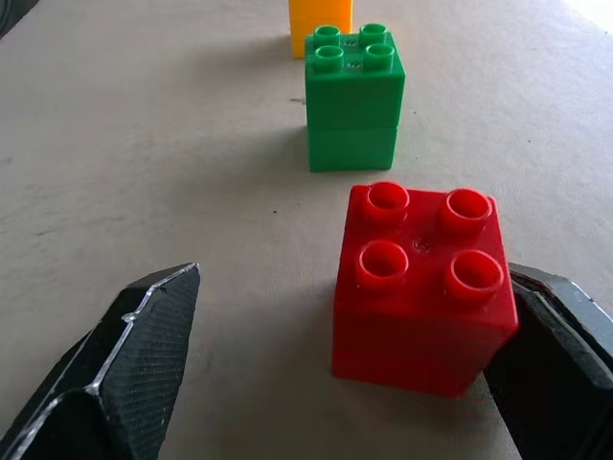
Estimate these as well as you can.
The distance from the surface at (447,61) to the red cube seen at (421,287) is sixteen centimetres.
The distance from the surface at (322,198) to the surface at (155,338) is eight centimetres.
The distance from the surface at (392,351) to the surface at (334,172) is eight centimetres.
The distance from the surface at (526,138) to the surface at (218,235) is thirteen centimetres.
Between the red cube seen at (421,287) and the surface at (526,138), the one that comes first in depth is the red cube seen at (421,287).
